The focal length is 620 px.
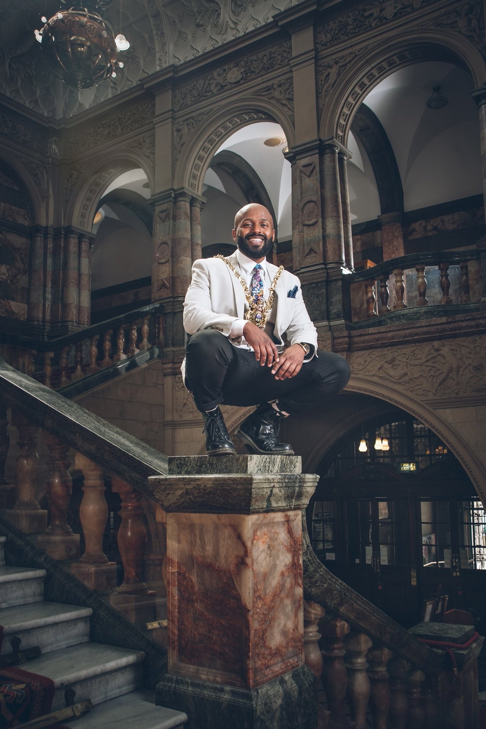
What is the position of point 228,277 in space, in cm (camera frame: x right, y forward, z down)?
(-5, 240, -34)

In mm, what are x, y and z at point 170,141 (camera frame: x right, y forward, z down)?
(-1229, 10461, -3759)

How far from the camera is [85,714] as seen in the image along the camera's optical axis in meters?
2.19

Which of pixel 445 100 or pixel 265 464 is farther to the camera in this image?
pixel 445 100

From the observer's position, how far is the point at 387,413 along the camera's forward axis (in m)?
9.59

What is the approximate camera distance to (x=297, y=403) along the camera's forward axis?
239cm

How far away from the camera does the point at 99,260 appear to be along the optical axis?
17516 mm

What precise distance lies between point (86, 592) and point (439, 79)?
10299mm

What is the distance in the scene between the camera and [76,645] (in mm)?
2596

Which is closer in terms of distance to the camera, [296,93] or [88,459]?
[88,459]

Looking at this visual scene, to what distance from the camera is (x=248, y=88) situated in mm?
9641

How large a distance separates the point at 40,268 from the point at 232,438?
17.5 ft

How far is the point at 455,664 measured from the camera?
3.20m

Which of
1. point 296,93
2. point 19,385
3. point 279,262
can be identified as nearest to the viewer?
point 19,385

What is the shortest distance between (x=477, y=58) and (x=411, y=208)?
4.80m

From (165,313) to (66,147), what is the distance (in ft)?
15.7

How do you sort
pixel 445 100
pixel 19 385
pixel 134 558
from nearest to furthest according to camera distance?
1. pixel 134 558
2. pixel 19 385
3. pixel 445 100

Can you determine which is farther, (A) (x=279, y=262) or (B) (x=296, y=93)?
(A) (x=279, y=262)

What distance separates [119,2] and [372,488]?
31.7 feet

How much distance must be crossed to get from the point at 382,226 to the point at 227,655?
11.3 meters

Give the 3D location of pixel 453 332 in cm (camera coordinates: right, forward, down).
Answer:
(241, 707, -37)

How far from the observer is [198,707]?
2.13 meters

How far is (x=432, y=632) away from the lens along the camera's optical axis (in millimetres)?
3473
